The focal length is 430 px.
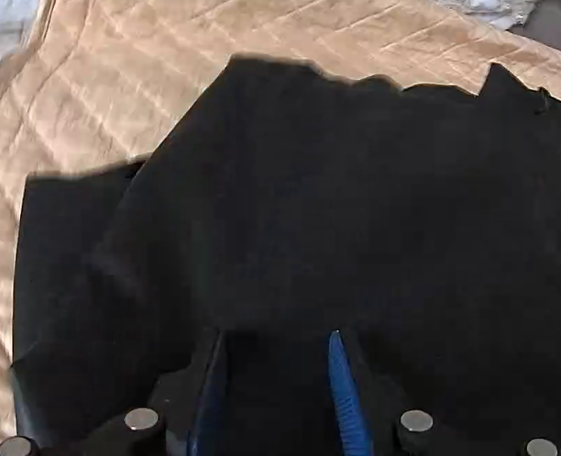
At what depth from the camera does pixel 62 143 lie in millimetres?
179

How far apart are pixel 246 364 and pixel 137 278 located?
4.3 cm

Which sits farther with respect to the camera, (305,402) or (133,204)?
(133,204)

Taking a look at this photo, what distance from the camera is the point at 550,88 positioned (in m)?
0.328

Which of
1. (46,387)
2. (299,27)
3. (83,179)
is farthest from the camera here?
(299,27)

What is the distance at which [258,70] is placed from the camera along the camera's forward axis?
0.217 meters

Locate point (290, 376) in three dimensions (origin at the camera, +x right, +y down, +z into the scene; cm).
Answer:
(0.3, 4.1, 11.4)

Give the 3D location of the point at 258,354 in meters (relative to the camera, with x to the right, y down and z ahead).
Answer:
(-0.006, 0.036, 0.118)

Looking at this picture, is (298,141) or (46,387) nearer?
(46,387)

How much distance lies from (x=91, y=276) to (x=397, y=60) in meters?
0.267

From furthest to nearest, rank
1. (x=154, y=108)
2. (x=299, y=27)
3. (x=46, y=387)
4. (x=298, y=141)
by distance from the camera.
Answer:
(x=299, y=27), (x=154, y=108), (x=298, y=141), (x=46, y=387)

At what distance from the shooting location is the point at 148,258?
0.131 m

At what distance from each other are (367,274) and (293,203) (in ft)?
0.124

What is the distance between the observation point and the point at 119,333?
0.114 metres

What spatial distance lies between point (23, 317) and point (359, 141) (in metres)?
0.148

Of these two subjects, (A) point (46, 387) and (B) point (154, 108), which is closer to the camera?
(A) point (46, 387)

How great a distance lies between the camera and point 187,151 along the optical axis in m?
0.166

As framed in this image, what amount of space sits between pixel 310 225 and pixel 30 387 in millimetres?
105

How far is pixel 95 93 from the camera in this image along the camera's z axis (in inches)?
8.15

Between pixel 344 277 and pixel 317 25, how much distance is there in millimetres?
218

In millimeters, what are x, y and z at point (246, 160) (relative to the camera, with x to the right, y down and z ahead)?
(-13, -27, 169)

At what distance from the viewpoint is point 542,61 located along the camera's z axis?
320 millimetres

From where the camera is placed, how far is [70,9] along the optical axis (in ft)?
0.773
